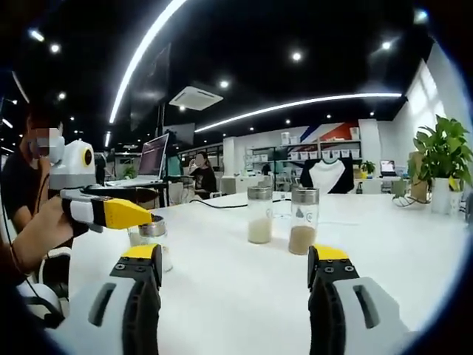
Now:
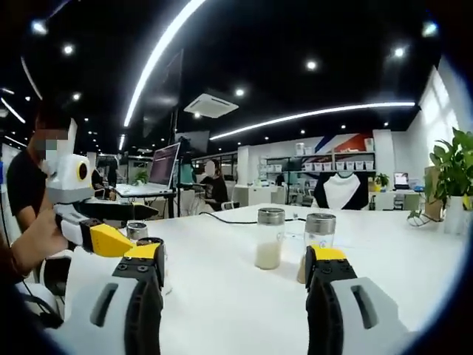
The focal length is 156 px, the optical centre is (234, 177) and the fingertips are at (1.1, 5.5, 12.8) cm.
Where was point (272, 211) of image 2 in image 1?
[260, 187]
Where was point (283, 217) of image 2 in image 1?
[271, 194]
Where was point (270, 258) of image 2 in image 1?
[261, 234]
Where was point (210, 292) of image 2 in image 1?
[208, 266]
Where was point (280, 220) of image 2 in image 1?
[268, 195]
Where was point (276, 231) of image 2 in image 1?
[265, 207]
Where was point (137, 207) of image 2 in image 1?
[140, 190]
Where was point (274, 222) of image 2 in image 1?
[263, 198]
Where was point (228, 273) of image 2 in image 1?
[223, 249]
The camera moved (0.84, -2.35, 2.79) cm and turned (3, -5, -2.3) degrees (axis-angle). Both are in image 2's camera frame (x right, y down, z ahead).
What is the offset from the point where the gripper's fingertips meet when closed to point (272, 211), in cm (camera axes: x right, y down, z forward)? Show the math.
In image 1: (260, 187)
Lens distortion: too large to triangulate
Depth by eye ≈ 28.0 cm
Right of the camera ≈ 7.0 cm
Down from the camera ≈ 6.4 cm
From the fingertips = (right, down, depth) − fingertips = (7.0, 6.4, 28.0) − (1.1, 5.5, 12.8) = (5.9, 0.9, 15.2) cm
Between the fingers? no
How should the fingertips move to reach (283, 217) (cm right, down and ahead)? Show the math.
In image 1: (271, 194)
Lens distortion: too large to triangulate
Depth by eye ≈ 27.9 cm
Right of the camera ≈ 9.2 cm
Down from the camera ≈ 7.5 cm
From the fingertips = (right, down, depth) − fingertips = (9.2, 7.5, 27.9) − (1.1, 5.5, 12.8) = (8.1, 2.0, 15.1) cm
Between the fingers? no
